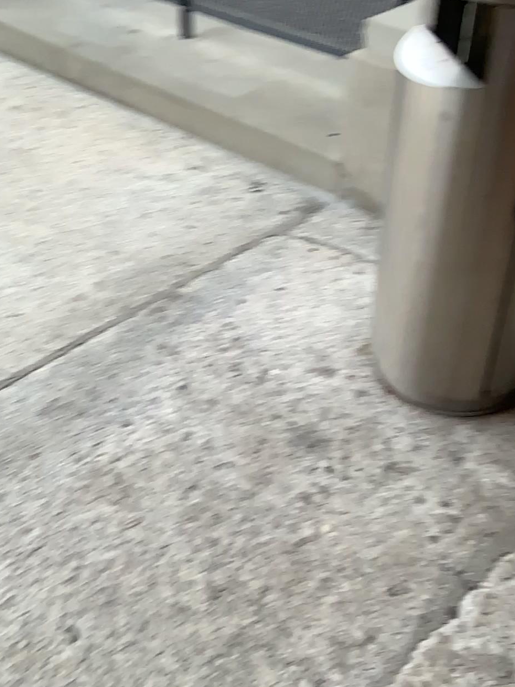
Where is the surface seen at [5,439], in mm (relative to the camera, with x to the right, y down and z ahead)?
(-568, 216, 1990)

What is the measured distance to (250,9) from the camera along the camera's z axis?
3.35 meters

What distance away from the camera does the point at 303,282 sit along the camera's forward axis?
2.49 metres

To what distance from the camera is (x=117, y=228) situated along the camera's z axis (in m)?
2.73

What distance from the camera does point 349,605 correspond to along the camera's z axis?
1.66 m

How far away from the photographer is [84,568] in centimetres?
172

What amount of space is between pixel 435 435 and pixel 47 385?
93cm

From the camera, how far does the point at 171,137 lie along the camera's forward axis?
128 inches

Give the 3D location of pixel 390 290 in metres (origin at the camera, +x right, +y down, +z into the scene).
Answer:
(0.31, -0.12, 2.01)

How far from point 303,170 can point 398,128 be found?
3.36 ft

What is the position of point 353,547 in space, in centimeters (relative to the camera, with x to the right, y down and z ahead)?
(19, 40, 176)

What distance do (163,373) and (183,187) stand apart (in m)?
0.97

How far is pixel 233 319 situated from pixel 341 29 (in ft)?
4.37

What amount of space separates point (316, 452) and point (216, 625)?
0.49m

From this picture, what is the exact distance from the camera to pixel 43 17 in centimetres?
392

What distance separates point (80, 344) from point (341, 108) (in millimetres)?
1246

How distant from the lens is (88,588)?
1.68 m

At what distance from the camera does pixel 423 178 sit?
170cm
